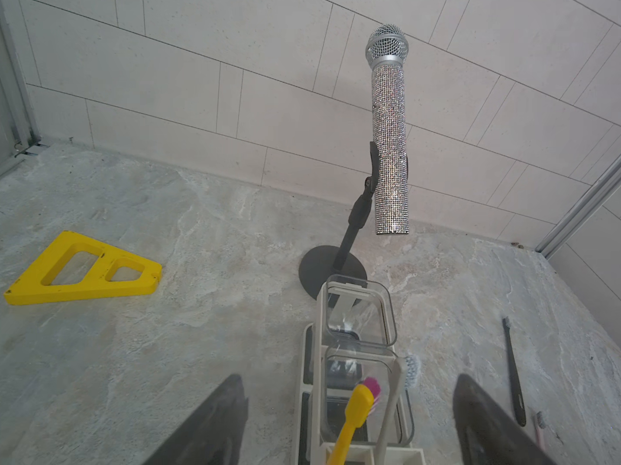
From the jaws, how far left or right is the yellow brush in m? Use signs: + is right. 0.009
Along the gripper's pointing direction, would the yellow brush lie beyond a 0.09 m advance? No.
wrist view, how much up or down to line the jaws with the yellow brush in m? Positive means down. 0.068
